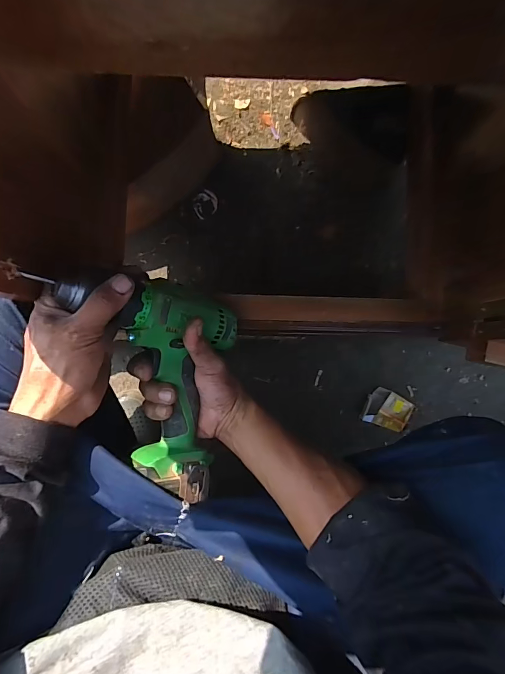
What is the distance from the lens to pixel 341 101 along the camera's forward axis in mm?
597

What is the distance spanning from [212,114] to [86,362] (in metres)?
0.581

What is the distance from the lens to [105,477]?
30.6 centimetres

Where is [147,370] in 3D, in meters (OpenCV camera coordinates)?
(-0.096, 0.031, 0.334)

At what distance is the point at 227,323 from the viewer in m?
0.380

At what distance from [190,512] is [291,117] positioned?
665 millimetres

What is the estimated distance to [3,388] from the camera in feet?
0.949

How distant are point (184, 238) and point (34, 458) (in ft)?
1.566

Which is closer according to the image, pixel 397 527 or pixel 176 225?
pixel 397 527

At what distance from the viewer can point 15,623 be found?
0.297 m

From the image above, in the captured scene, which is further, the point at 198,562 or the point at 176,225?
the point at 176,225

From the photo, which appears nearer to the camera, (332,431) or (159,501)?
(159,501)

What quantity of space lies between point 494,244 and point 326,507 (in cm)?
29.6

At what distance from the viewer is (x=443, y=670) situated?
20.2cm

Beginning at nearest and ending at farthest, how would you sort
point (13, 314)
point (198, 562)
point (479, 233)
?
1. point (13, 314)
2. point (198, 562)
3. point (479, 233)

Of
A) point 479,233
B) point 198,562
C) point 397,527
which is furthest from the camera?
point 479,233

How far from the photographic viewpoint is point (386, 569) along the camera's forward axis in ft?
0.837

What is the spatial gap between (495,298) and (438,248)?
110 millimetres

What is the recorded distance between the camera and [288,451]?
33.6cm

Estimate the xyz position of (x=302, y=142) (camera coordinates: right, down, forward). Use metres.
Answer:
(0.092, -0.356, 0.672)

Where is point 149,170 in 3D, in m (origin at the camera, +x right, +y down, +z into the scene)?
(-0.156, -0.252, 0.557)

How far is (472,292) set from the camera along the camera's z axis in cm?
38.5

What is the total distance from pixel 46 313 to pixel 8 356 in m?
0.048
